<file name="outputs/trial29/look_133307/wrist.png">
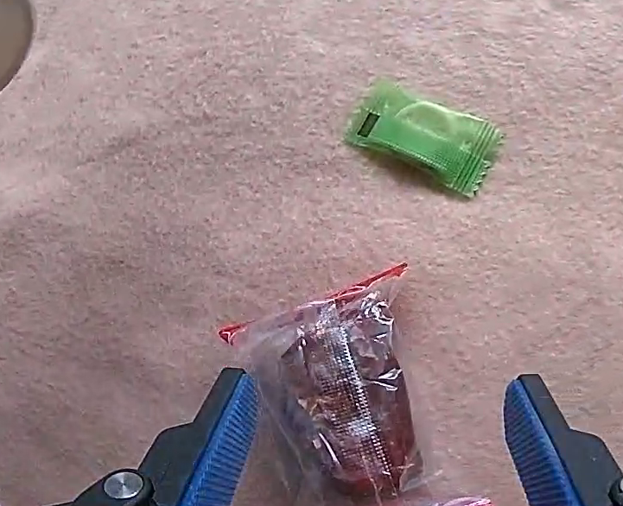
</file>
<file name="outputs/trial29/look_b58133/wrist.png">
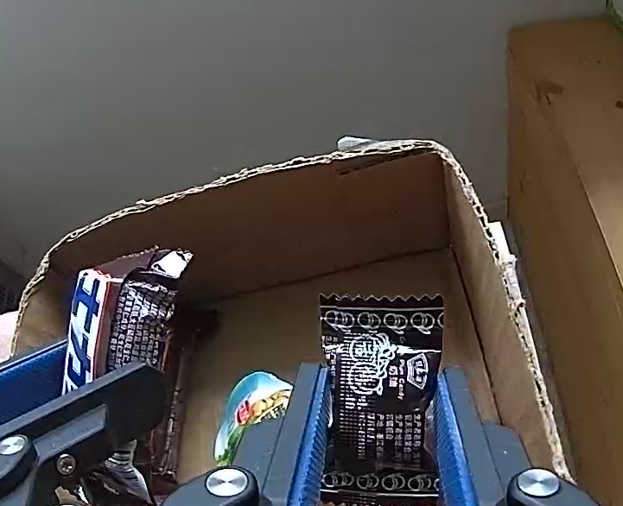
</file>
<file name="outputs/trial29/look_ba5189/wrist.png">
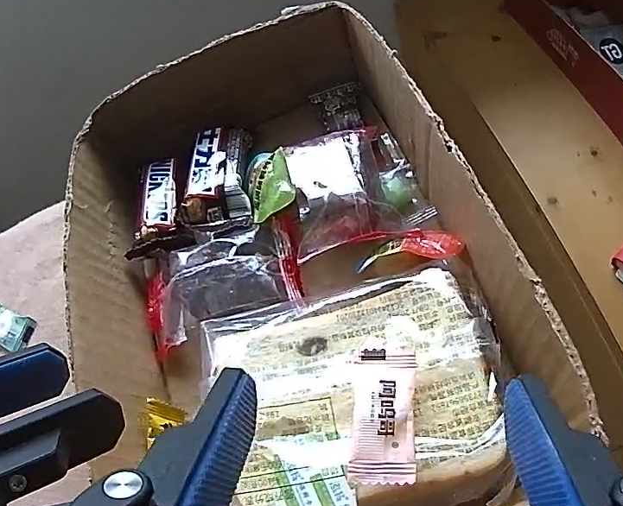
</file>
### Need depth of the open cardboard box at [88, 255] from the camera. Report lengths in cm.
24.5 cm

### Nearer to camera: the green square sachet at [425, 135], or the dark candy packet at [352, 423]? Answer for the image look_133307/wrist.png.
The dark candy packet

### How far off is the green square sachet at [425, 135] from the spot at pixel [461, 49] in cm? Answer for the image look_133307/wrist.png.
3.9 cm

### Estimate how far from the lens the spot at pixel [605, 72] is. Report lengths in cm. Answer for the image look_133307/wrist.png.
15.7 cm

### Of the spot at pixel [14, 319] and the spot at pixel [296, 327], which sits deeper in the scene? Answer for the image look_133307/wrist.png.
The spot at pixel [14, 319]

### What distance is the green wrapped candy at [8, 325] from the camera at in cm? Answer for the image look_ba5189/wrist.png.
30.0 cm

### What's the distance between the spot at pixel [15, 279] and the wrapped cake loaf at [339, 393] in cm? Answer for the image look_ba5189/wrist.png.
25.3 cm

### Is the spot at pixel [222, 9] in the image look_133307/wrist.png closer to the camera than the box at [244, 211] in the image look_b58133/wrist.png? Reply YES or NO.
NO

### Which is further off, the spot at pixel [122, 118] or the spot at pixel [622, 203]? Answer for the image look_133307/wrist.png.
The spot at pixel [122, 118]

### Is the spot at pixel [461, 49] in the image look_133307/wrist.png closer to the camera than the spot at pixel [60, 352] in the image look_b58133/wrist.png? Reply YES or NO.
NO

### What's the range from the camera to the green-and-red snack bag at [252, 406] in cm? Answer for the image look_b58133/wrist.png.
16.9 cm

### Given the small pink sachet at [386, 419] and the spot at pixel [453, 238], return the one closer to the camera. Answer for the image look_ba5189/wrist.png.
The small pink sachet at [386, 419]

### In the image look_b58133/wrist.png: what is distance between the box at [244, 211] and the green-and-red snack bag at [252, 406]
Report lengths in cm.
6.7 cm

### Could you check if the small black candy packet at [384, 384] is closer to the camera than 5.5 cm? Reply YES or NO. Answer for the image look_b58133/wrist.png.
NO

